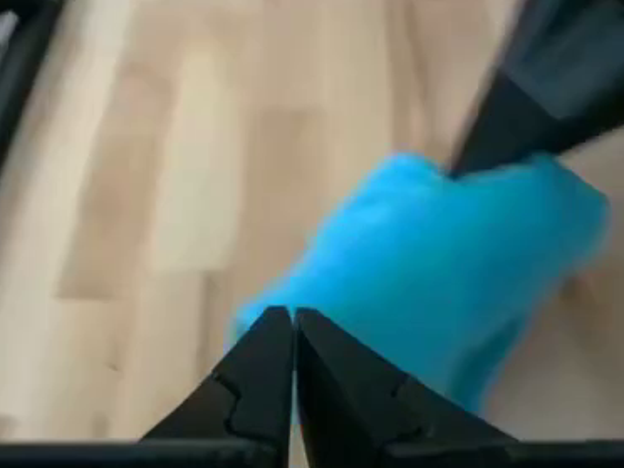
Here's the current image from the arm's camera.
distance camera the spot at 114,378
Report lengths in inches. 8.9 in
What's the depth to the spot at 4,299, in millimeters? 249 mm
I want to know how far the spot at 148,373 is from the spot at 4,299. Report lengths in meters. 0.088 m
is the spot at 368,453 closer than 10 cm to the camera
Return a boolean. True
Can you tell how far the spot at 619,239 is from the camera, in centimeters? 24.0 cm
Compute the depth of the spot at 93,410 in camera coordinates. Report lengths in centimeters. 22.0 cm
